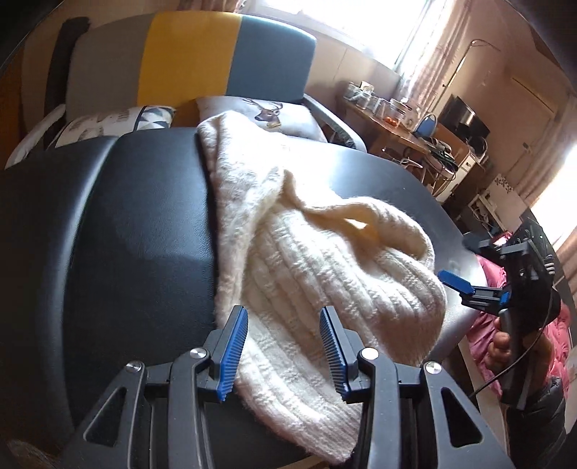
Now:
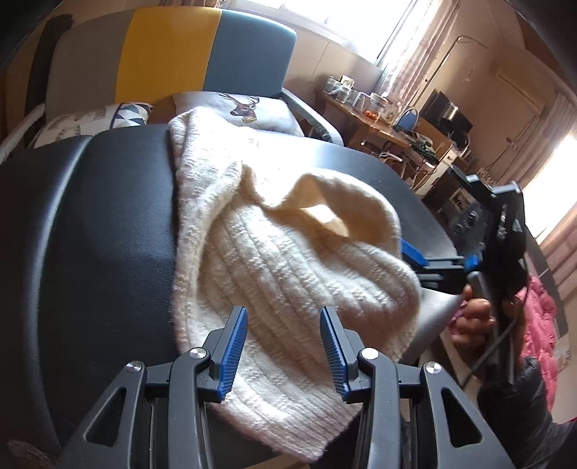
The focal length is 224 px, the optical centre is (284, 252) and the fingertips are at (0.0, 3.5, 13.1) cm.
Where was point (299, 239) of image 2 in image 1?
[340, 244]
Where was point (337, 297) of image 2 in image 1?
[376, 301]
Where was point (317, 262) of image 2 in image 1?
[358, 266]
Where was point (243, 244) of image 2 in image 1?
[287, 247]
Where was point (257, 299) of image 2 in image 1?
[299, 301]
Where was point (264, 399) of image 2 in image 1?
[302, 401]
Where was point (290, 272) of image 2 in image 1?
[334, 275]
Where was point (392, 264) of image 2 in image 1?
[424, 273]
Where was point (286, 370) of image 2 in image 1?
[324, 372]
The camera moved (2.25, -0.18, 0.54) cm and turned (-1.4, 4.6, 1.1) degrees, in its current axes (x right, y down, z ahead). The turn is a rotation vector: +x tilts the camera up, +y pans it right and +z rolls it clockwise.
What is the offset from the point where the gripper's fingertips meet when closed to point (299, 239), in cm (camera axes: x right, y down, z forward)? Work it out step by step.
Match in image 1: (340, 244)
Lens distortion: small
With the camera's turn undone = (340, 244) rotated by (1.4, -4.6, -1.1) degrees = (321, 238)
Parallax in x = 321 − 299 = 22 px
Pixels from centre = 321 − 284 = 37 px
Depth = (focal length × move right − pixels from centre × move ahead) / parallax = (224 × 2.25 − 37 × 0.54) / 22 = (504 − 19.98) / 22 = 484.02 / 22 = 22.0 cm
Right of the camera = (x − centre x) × depth / focal length = (299 − 284) × 22.0 / 224 = 1.5 cm
Down from the camera = (y − centre y) × depth / focal length = (239 − 252) × 22.0 / 224 = -1.3 cm
Offset = (right, down, depth) − fingertips = (1.5, -1.3, 22.0) − (0.0, 3.5, 13.1) = (1.5, -4.8, 8.9) cm
Between the fingers? no
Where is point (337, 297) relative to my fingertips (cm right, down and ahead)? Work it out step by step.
Match in image 1: (376, 301)
Lens distortion: too large to triangulate
Estimated depth ≈ 19.0 cm
Right of the camera = (x − centre x) × depth / focal length = (337 − 284) × 19.0 / 224 = 4.5 cm
Down from the camera = (y − centre y) × depth / focal length = (297 − 252) × 19.0 / 224 = 3.8 cm
Offset = (right, down, depth) − fingertips = (4.5, 3.8, 19.0) − (0.0, 3.5, 13.1) = (4.5, 0.3, 5.9) cm
Between the fingers? no
